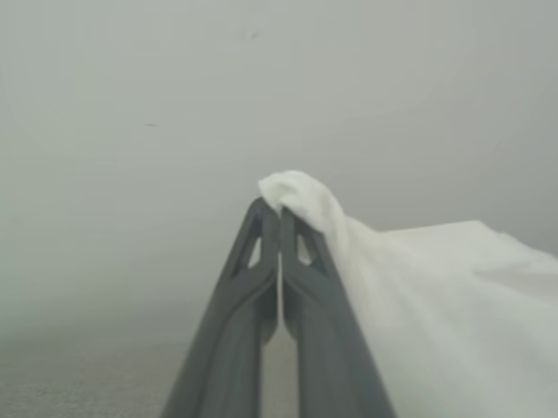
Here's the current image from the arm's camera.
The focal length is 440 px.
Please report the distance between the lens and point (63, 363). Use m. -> 0.388 m.
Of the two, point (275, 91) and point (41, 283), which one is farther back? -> Point (41, 283).
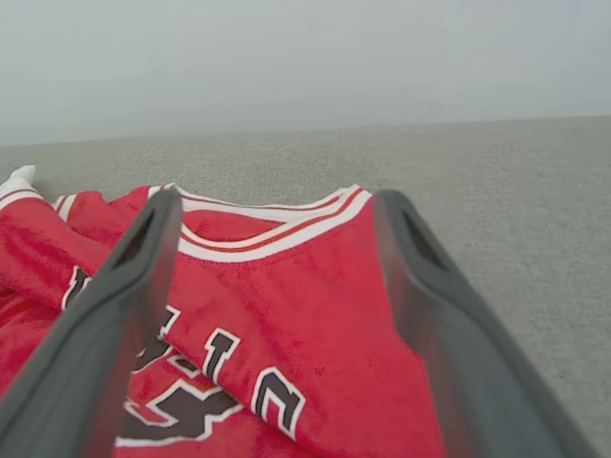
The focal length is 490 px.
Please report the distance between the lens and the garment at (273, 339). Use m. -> 0.227 m.
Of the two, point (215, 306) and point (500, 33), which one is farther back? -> Point (500, 33).
